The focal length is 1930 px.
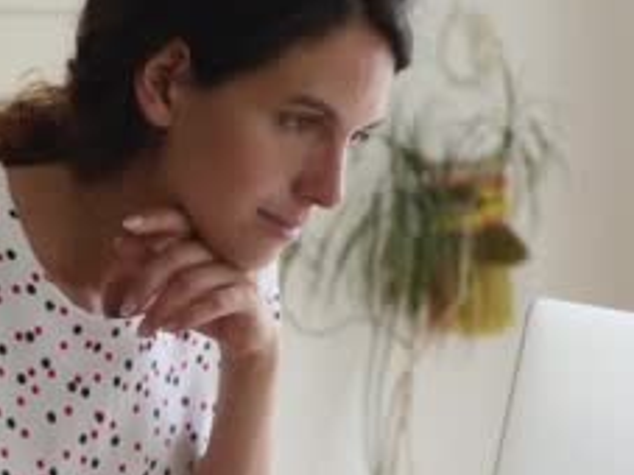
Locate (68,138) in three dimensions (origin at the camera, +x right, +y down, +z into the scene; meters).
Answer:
(-0.21, -0.09, 1.65)

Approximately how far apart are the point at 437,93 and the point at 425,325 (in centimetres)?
48

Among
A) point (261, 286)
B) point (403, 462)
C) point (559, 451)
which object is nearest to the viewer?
point (559, 451)

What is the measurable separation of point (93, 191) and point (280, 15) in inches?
9.6

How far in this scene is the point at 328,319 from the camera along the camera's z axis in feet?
12.8

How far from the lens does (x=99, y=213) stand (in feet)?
5.26

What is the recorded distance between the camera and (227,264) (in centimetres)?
150

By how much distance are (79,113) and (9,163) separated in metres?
0.08

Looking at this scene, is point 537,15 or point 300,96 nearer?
point 300,96

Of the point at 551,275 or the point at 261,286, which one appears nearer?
the point at 261,286

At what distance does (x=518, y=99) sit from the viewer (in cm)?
402

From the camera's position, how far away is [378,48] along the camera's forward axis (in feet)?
4.90

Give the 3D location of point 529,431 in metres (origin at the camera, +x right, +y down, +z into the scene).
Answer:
(0.13, 0.12, 1.17)

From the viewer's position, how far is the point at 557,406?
1195 millimetres

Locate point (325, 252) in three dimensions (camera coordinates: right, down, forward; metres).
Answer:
(0.02, 0.03, 3.89)

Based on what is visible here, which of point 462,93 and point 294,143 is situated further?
point 462,93

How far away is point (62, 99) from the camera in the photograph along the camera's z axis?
1697 millimetres

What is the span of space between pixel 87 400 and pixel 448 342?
249 cm

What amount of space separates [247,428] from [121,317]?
5.3 inches

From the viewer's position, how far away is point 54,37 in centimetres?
385

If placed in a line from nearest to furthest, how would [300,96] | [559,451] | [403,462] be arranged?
1. [559,451]
2. [300,96]
3. [403,462]

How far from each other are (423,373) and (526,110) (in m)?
0.59

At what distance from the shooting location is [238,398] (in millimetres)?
1551
